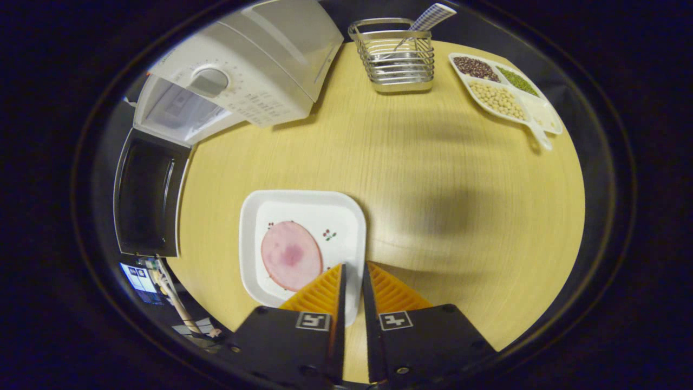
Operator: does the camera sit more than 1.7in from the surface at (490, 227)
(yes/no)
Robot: yes
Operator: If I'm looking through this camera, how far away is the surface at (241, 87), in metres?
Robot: Approximately 0.089m.
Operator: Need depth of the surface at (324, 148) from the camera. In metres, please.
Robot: That's 0.161m.
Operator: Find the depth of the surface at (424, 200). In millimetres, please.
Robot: Roughly 126mm from the viewpoint.
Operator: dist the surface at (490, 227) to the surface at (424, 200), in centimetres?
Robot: I'd say 6.6cm.
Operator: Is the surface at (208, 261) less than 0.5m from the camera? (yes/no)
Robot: yes
